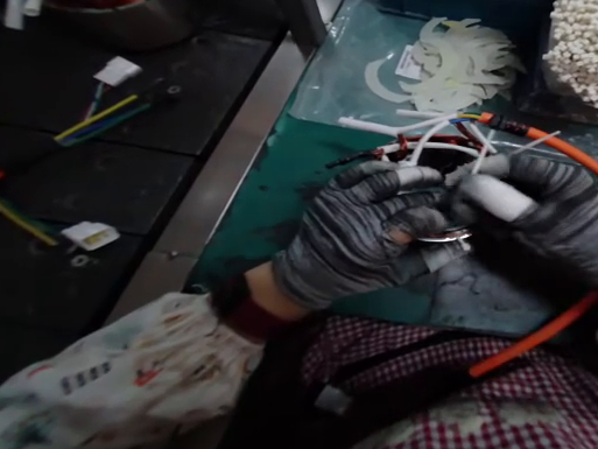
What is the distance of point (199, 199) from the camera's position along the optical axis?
0.407 metres

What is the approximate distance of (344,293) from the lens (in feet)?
0.917

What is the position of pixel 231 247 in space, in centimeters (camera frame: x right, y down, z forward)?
(-5.4, 2.4, 38.8)

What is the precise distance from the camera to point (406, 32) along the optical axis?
0.380 meters

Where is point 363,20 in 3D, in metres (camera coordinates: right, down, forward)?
(0.065, -0.328, 0.398)

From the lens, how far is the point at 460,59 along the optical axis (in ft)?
1.114

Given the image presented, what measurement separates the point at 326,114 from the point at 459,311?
0.926 feet

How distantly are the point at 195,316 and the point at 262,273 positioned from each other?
0.051 meters

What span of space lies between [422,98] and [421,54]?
0.081 meters

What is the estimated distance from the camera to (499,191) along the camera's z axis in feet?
0.646

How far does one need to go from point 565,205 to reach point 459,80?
0.820 ft

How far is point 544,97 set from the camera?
0.959 ft

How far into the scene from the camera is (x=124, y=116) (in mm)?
420

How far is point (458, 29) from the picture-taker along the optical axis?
0.353 metres

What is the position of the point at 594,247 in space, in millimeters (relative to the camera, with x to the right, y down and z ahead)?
(172, 25, 186)

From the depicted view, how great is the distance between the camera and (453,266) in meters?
0.332
